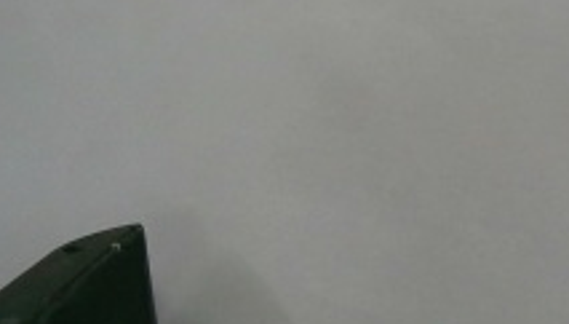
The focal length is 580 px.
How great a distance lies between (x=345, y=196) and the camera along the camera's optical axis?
0.353 ft

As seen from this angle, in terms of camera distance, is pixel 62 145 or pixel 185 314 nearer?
pixel 185 314

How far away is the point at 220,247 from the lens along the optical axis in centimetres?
10.7

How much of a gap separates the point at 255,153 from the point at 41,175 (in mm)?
41

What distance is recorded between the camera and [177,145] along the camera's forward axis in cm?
11.9

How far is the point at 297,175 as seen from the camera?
11.2 centimetres

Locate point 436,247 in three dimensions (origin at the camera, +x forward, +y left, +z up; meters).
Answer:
(0.100, -0.027, -0.015)

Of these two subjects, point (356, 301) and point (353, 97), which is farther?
point (353, 97)

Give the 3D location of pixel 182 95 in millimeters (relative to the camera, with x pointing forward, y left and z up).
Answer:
(125, 20, 13)

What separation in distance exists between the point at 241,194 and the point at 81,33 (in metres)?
0.06

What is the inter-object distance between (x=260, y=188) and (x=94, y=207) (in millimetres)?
31

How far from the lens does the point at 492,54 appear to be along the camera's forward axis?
4.66 inches

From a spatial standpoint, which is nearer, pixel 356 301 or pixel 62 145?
pixel 356 301

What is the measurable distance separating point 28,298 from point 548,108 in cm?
9.4

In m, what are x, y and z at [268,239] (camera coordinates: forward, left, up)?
(0.106, 0.003, -0.014)

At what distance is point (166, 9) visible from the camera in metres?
0.14

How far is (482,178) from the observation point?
10.5 centimetres

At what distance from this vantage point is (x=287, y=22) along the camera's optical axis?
0.13m

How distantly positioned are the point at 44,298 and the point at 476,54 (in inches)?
3.61

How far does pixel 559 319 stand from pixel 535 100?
45 mm

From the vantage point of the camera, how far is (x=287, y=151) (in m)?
0.12
